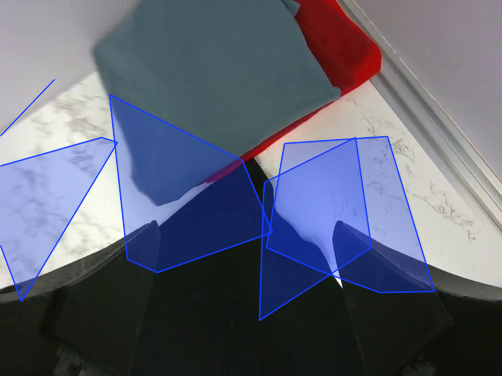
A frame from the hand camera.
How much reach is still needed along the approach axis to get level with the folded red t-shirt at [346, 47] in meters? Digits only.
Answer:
0.266
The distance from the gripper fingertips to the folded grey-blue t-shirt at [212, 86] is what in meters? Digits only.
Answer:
0.209
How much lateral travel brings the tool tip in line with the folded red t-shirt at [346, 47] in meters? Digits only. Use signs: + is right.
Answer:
+0.114
